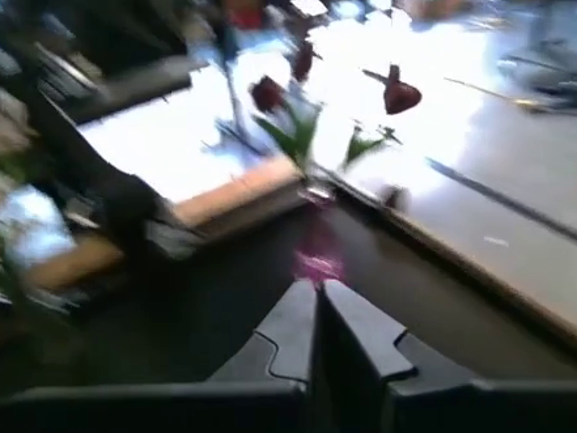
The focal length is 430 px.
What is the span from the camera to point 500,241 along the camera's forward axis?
1.935m

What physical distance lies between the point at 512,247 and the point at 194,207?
1616 millimetres

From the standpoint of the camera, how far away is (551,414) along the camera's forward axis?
36mm

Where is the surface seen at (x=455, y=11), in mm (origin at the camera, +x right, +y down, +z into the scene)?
(1858, -2278, 4736)

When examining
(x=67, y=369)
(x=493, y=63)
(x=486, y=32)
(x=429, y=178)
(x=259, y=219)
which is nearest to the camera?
(x=67, y=369)

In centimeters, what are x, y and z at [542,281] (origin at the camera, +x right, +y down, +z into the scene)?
(103.5, 26.7, 172.4)

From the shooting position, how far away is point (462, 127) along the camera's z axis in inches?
110.99

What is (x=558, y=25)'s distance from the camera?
374.9 cm

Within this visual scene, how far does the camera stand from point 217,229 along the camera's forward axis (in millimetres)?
739

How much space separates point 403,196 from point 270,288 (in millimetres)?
299

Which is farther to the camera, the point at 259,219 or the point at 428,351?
the point at 259,219

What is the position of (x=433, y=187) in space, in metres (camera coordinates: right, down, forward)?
(0.792, -0.156, 2.325)

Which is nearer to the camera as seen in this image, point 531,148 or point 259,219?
point 259,219

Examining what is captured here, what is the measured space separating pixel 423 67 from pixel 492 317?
11.547 ft

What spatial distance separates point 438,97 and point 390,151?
882mm

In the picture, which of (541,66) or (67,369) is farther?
(541,66)

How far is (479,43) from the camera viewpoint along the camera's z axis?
3961 mm

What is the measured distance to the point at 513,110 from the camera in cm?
292.1

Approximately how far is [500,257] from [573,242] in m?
0.343

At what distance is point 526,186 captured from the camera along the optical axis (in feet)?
7.362

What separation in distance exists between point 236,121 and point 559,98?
7.317ft

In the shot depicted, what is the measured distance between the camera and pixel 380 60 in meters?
3.746

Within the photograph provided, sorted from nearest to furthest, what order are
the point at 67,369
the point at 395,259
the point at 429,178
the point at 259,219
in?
the point at 67,369 < the point at 395,259 < the point at 259,219 < the point at 429,178
